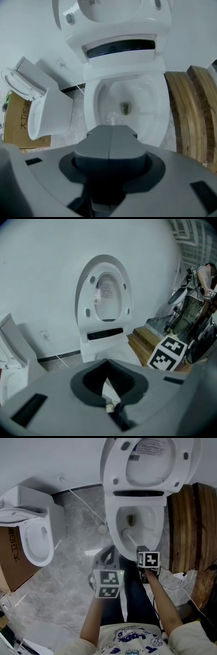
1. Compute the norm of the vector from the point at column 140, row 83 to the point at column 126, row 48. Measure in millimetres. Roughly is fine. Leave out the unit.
206
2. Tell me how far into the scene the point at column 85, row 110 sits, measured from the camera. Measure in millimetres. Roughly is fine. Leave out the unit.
316
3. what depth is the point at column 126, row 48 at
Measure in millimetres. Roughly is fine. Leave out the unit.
221
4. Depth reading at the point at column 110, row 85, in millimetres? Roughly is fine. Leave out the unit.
430
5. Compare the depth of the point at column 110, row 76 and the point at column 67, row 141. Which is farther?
point at column 67, row 141
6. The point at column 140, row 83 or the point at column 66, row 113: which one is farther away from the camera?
point at column 66, row 113
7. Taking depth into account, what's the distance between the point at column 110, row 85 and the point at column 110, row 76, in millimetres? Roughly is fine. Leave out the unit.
115
